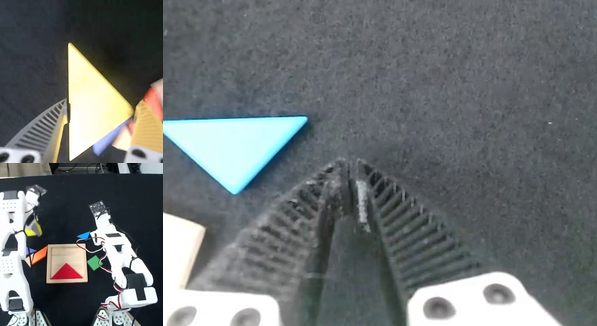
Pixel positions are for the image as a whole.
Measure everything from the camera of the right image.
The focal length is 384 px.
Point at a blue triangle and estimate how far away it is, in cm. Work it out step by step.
Pixel: (232, 145)
Edge pixels: (230, 118), (233, 193)
Size in the image = sqrt((233 - 230)^2 + (193 - 118)^2) = 75 px
Actual size: about 2.5 cm
Distance from the camera = focal length * actual size / size in the image = 384 * 2.5 / 75 = 12.8 cm
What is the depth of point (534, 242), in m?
0.149
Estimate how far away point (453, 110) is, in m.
0.147
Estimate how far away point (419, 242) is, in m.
0.095
